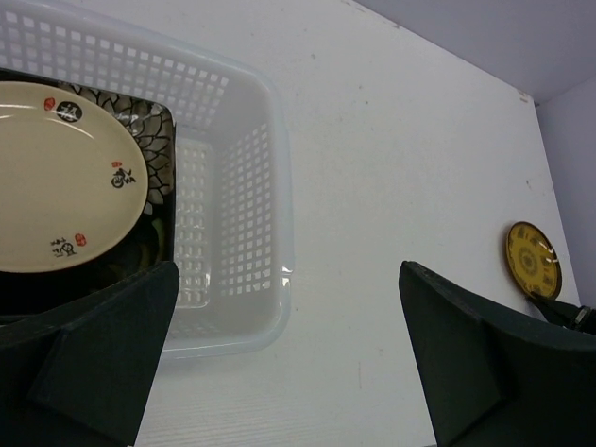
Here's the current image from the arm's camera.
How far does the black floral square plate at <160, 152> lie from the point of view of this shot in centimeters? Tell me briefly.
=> Looks like 32.5 centimetres.
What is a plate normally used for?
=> A plate is normally used for serving or holding food.
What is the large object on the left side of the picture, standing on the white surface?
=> A white plastic basket
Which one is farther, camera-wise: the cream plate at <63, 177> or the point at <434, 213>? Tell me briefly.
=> The point at <434, 213>, by depth.
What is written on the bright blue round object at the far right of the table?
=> The round object at the far right isn't bright blue; it is dark with a yellowish-brown middle.
